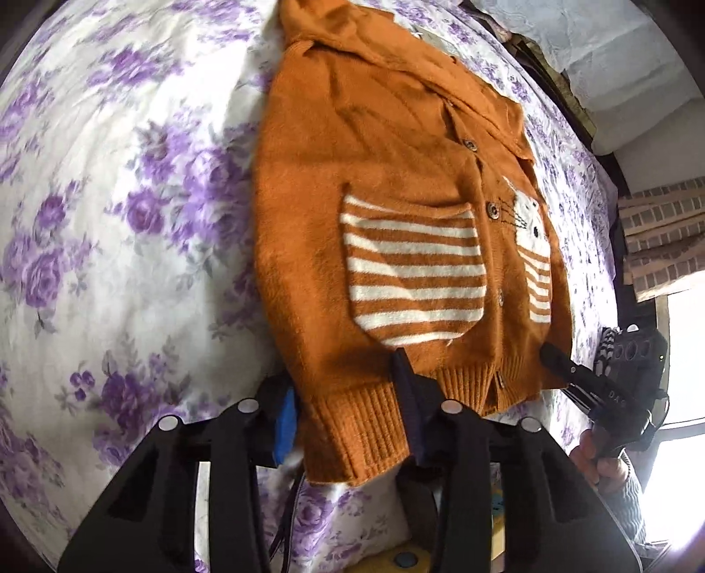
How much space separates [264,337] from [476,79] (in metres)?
0.387

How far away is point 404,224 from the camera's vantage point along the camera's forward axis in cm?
13.2

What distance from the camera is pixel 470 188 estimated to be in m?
0.152

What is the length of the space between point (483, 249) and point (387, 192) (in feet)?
0.216

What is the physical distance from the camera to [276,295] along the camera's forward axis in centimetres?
10.1

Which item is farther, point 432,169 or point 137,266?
point 432,169

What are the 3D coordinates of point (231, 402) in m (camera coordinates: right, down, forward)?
(-0.046, 0.044, 0.092)

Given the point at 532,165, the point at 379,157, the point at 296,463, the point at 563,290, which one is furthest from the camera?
the point at 532,165

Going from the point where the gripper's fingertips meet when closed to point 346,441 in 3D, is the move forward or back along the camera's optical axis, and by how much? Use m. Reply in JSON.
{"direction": "back", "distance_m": 0.036}

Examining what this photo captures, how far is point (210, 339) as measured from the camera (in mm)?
93

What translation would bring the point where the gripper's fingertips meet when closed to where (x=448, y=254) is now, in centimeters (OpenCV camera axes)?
(5.3, -5.3, 0.6)

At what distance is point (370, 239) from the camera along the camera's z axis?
0.411 feet

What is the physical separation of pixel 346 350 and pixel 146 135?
0.128 m

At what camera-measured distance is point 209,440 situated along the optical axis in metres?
0.064

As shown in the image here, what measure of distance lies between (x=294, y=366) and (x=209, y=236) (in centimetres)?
6.2

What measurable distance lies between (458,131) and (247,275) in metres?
0.195

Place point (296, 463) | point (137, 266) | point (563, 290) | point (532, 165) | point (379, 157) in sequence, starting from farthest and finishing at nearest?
point (532, 165) → point (563, 290) → point (379, 157) → point (296, 463) → point (137, 266)

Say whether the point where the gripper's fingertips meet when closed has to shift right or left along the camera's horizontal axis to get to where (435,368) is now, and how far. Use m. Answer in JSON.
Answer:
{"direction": "right", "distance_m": 0.045}

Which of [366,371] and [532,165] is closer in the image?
[366,371]

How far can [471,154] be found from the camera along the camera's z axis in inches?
6.43

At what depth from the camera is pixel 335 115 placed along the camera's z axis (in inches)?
5.00

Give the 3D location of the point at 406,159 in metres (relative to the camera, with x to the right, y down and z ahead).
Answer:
(0.032, -0.073, 0.138)

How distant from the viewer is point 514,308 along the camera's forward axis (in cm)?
16.2

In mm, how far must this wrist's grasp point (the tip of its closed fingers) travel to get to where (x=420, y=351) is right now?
35

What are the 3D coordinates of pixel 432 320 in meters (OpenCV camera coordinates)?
(0.042, 0.016, 0.131)

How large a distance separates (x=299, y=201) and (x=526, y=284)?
0.543ft

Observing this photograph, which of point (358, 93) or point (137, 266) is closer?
point (137, 266)
